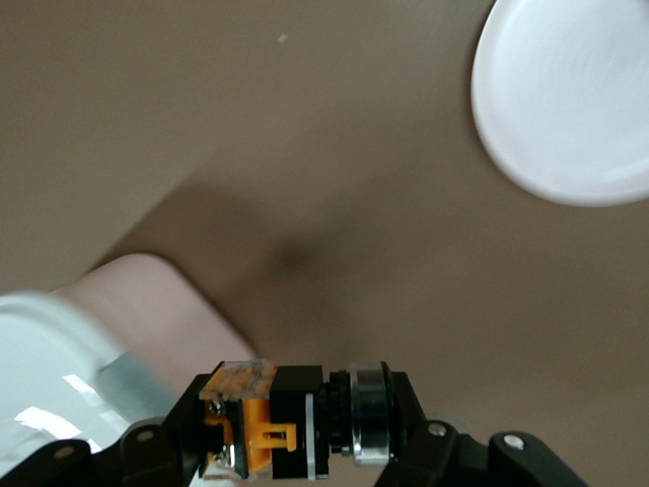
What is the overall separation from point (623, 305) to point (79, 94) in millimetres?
516

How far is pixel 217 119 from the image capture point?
0.338 meters

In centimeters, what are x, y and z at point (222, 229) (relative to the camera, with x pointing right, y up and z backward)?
(-10.1, 1.5, -37.9)

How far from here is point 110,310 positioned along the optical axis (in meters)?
0.293

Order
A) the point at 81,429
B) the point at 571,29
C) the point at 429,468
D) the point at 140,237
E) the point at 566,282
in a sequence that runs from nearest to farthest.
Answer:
1. the point at 429,468
2. the point at 571,29
3. the point at 81,429
4. the point at 566,282
5. the point at 140,237

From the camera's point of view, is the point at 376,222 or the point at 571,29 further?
the point at 376,222

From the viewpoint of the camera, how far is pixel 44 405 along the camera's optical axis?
28.7 centimetres

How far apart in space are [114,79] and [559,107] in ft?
1.192

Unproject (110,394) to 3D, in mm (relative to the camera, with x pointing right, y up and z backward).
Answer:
(-146, -101, -263)

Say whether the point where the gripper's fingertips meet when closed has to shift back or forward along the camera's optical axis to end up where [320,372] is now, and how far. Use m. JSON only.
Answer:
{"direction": "back", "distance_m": 0.023}

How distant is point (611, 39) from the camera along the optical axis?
0.861 feet

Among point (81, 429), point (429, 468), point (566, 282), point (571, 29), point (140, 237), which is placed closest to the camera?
point (429, 468)

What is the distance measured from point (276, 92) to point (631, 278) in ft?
1.092

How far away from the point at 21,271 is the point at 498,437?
20.76 inches

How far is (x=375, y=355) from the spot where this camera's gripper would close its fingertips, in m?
0.253

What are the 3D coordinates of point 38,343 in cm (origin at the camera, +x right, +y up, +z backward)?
(-19.1, -6.5, -25.7)

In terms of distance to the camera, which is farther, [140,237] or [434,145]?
[140,237]

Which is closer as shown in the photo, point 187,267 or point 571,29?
point 571,29

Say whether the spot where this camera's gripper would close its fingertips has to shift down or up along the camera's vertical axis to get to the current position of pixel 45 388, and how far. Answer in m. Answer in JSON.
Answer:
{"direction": "down", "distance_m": 0.042}

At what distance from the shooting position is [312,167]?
0.339 metres

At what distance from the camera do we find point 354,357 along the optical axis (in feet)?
1.343

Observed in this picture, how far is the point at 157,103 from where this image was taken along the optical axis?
1.124ft

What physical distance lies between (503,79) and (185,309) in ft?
1.074

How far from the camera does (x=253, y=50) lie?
0.311 m

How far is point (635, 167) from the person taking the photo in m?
0.286

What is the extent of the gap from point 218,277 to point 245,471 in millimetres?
294

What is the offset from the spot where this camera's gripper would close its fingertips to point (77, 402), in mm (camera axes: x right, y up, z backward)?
(-167, -52, -113)
